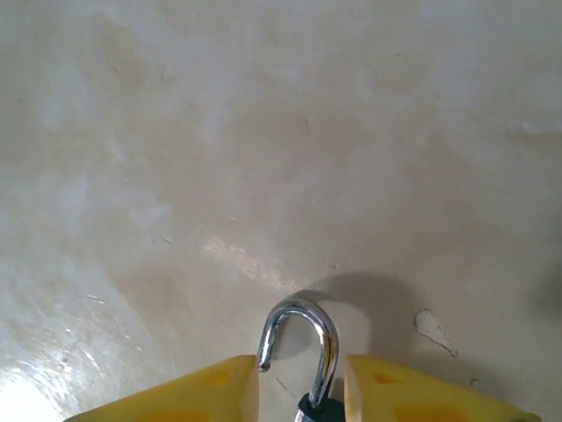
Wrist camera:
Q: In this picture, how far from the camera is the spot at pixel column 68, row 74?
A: About 13cm.
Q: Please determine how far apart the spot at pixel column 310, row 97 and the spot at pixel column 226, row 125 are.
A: About 2cm.
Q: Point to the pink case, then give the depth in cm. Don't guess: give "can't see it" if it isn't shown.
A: can't see it
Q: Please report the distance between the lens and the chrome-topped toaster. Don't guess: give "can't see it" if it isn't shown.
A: can't see it
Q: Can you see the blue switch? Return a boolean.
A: False
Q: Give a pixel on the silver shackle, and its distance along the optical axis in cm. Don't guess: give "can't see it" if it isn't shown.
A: column 313, row 318, 11cm
